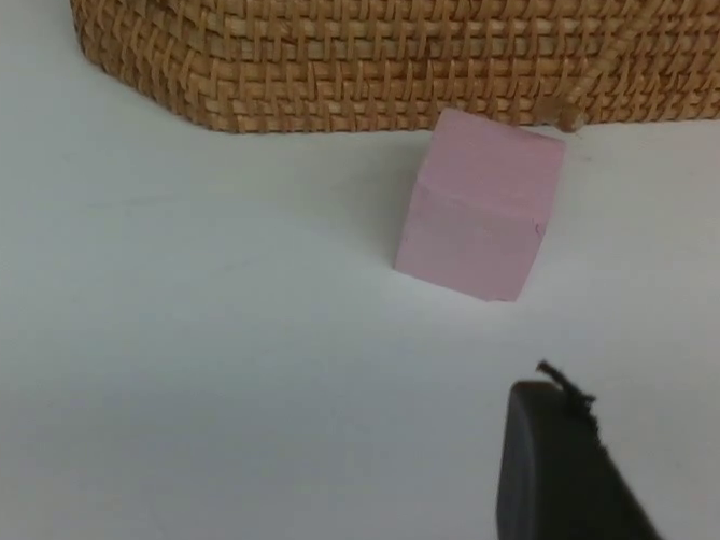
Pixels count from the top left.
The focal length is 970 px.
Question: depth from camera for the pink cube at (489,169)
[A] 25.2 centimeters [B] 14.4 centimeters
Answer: [A] 25.2 centimeters

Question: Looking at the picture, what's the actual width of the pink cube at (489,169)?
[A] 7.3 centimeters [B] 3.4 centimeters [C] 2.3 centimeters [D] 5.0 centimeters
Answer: [B] 3.4 centimeters

